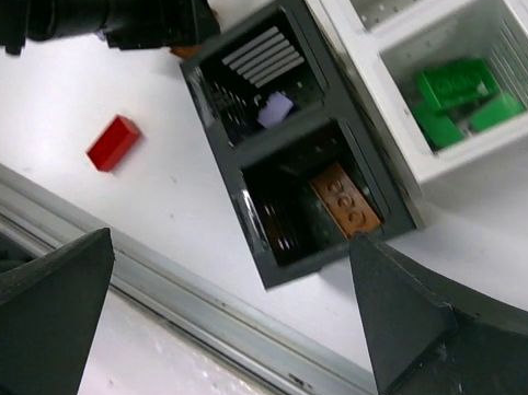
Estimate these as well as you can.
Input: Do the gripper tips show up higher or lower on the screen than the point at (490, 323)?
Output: Higher
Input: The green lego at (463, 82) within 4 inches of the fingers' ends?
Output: No
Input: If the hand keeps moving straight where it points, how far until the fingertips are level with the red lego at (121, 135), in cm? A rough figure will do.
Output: 28 centimetres
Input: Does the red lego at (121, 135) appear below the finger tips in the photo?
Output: No
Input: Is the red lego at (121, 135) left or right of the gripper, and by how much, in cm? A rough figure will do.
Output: Left by 14 centimetres
